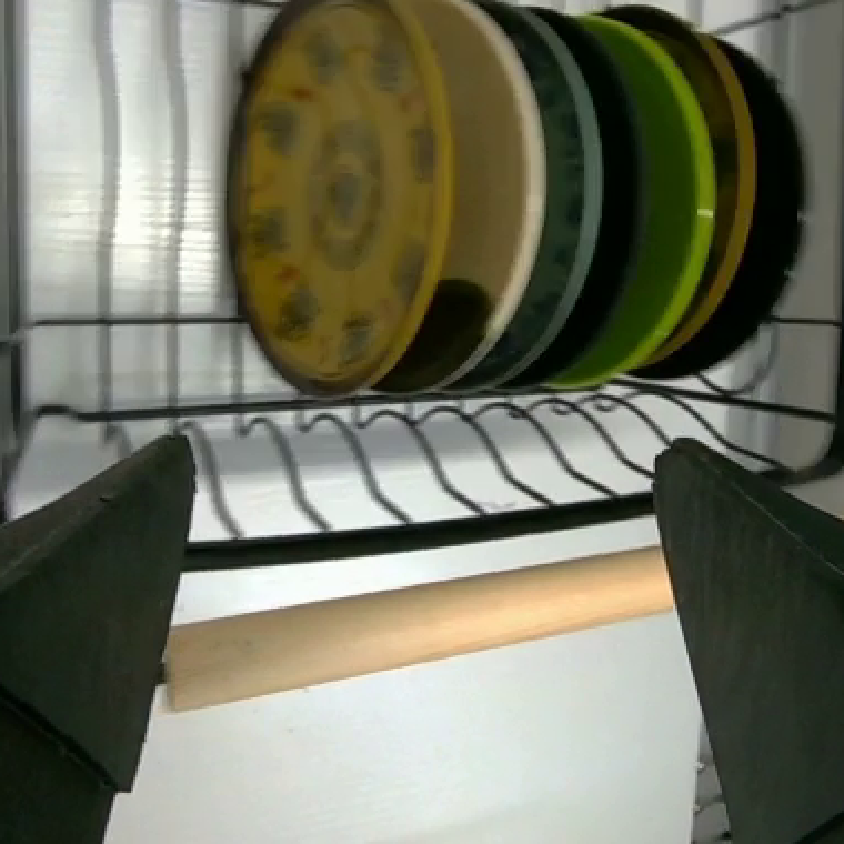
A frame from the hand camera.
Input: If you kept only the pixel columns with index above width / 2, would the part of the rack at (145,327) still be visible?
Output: no
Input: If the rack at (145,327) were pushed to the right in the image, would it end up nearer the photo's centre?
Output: yes
